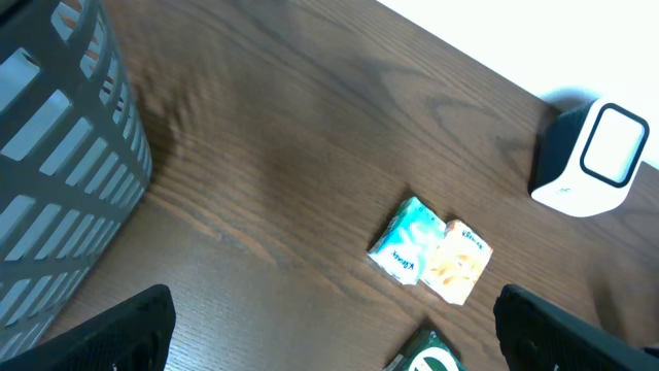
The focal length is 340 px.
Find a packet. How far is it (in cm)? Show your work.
Location: (408, 242)
Edge pixels: (388, 274), (431, 211)
Span in the image = √((431 - 388)² + (274 - 211)²) = 76 px
Real span ≈ 7.7 cm
Depth = focal length × real span / span in the image = 340 × 7.7 / 76 = 34.4 cm
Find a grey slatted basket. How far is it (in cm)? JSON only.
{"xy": [74, 153], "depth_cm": 15.8}
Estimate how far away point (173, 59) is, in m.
0.345
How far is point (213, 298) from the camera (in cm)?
30.3
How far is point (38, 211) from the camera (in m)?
0.155
